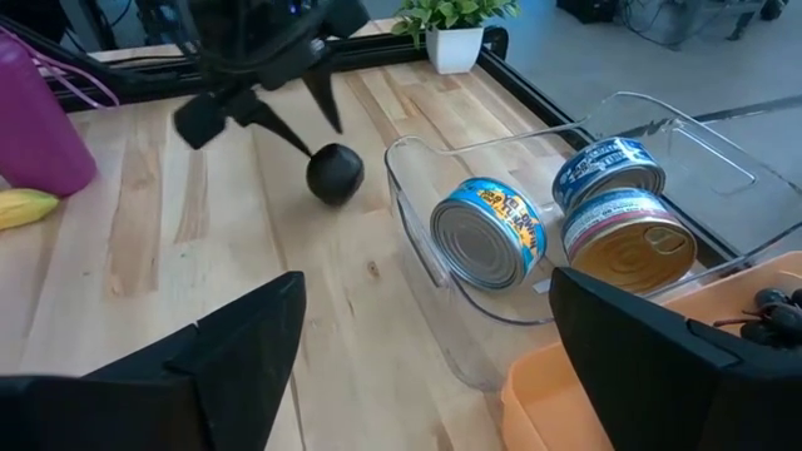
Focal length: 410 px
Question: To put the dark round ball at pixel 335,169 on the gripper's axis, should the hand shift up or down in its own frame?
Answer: Down

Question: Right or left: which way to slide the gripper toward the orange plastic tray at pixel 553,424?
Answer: Right

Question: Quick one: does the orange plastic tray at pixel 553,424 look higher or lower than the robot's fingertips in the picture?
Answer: Lower

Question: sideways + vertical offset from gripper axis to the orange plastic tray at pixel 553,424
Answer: 8.8 cm to the right; 15.6 cm down

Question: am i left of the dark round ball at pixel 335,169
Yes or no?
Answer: No

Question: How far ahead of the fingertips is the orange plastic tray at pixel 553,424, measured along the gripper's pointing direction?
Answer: 10.1 cm

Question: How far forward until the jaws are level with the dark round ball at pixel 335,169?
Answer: 26.3 cm

